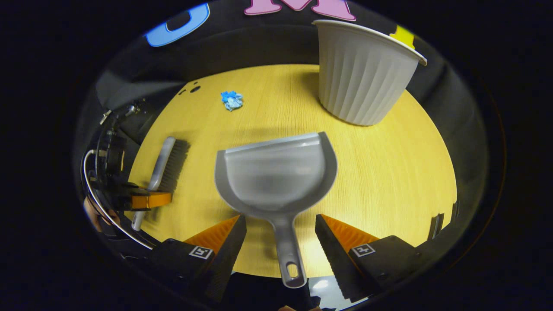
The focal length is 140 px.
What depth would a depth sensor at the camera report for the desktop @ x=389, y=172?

196 mm

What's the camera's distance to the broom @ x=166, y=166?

220 mm

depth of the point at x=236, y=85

396 mm

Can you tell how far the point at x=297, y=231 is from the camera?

176 mm

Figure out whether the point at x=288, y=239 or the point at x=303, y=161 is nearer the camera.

the point at x=288, y=239

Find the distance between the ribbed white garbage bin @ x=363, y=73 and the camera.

141 mm

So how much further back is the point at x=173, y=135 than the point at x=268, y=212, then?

125 mm

